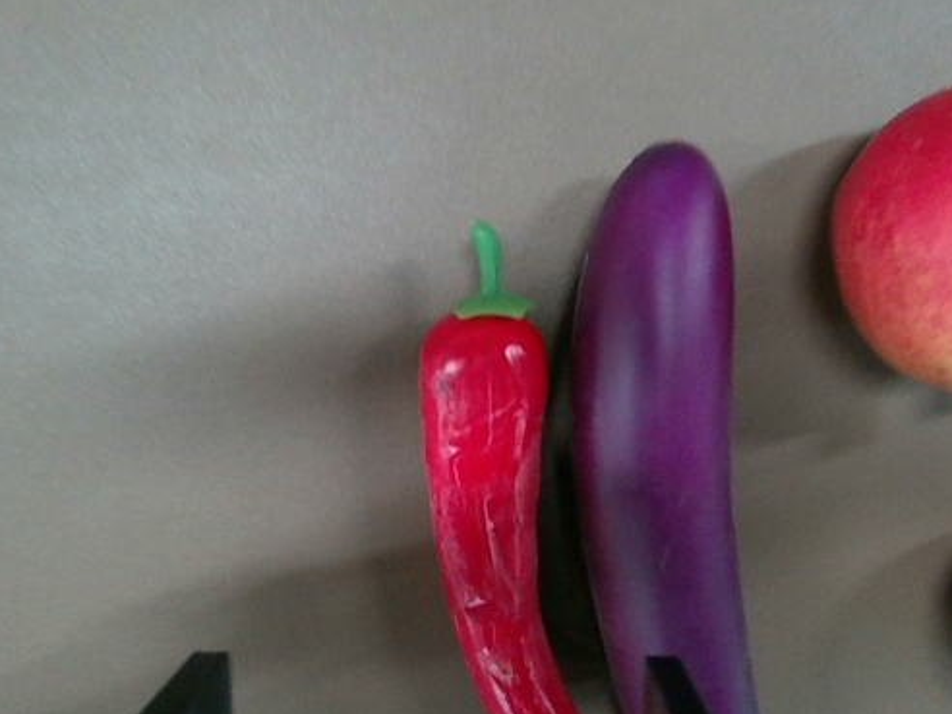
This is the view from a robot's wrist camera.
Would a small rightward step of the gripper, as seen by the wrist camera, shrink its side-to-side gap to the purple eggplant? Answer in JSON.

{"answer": "yes"}

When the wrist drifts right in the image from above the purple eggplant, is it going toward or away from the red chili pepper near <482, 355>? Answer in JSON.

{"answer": "away from"}

